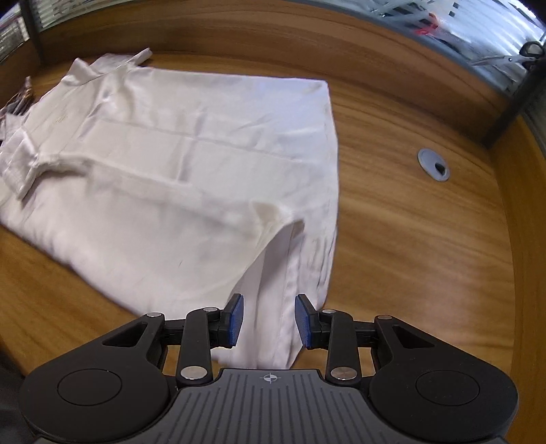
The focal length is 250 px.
Depth ordering question: pixel (249, 134) in front of pixel (364, 300) relative to the camera?
No.
Out of pixel (414, 115) and pixel (380, 39), which one is the farther away?
pixel (414, 115)
How far apart, point to point, are pixel (249, 134) and pixel (335, 93) in cm? No need to be exact. Just the number.
18
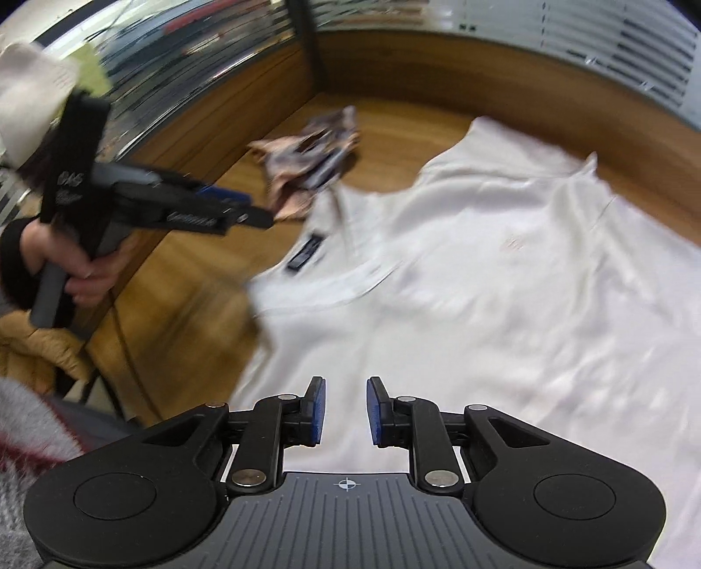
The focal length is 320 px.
Depth ordering question: pixel (241, 66) in front of pixel (347, 62) relative to the camera?
Yes.
Out of pixel (605, 144) and pixel (431, 328), which one is the farther away?
pixel (605, 144)
How far apart, point to point, are pixel (431, 328) and pixel (575, 156) in cm? No need to be exact. Just the number.
35
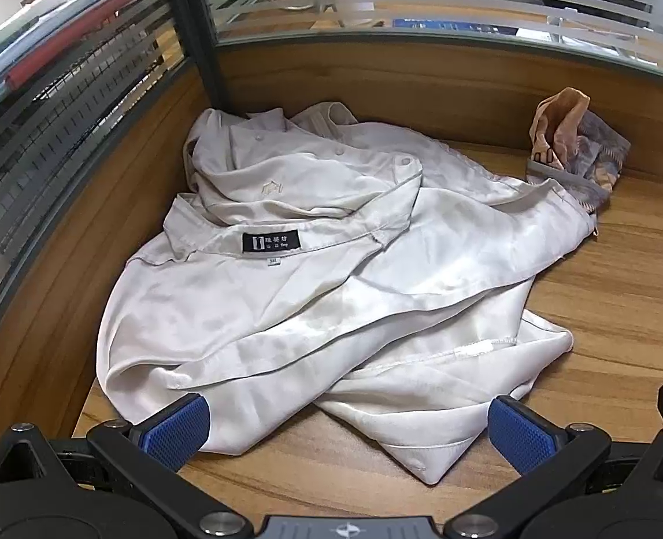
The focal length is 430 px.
How far apart, point to point, are pixel (57, 5) and pixel (242, 34) in cm? No need to be exact. Just the number.
23
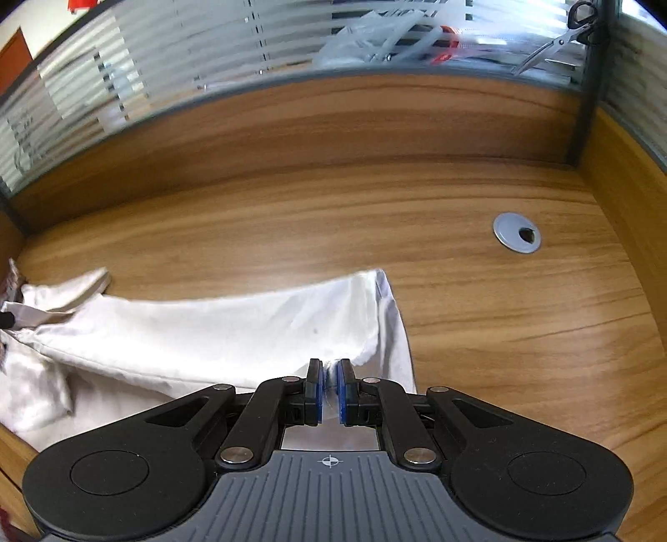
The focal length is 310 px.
How far apart, point to point, are pixel (383, 263) and pixel (203, 396) in cm? No need to be exact. Just the number.
24
